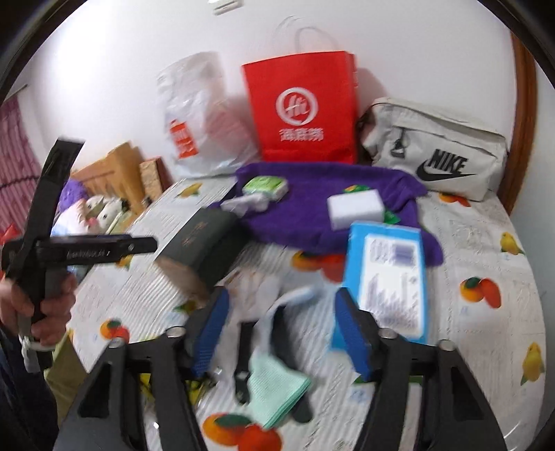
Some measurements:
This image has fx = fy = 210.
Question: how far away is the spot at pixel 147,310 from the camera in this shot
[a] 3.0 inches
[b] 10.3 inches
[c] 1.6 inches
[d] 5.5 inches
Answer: [b] 10.3 inches

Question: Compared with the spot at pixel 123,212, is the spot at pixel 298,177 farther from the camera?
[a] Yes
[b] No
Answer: [b] No

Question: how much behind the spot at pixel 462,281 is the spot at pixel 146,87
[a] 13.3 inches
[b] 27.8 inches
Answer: [a] 13.3 inches

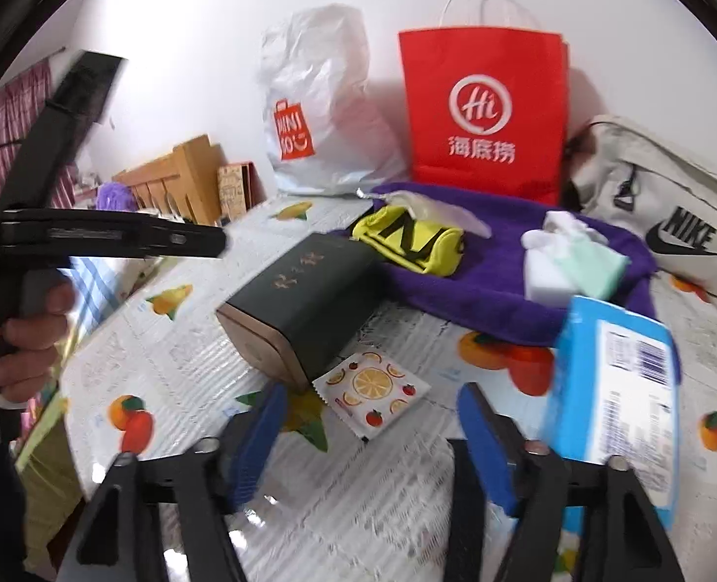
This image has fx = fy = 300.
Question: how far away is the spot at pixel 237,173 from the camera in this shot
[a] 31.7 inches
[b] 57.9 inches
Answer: [a] 31.7 inches

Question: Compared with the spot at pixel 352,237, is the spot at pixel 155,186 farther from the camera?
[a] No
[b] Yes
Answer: [b] Yes

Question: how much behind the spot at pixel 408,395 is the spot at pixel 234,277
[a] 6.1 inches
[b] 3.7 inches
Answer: [a] 6.1 inches

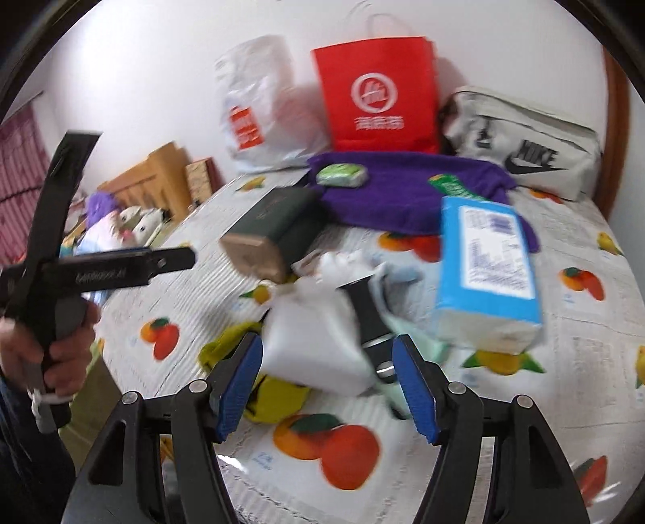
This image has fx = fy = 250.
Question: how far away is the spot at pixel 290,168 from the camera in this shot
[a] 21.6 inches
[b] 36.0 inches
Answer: [a] 21.6 inches

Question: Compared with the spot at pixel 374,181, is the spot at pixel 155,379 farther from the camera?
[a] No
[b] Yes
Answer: [a] No

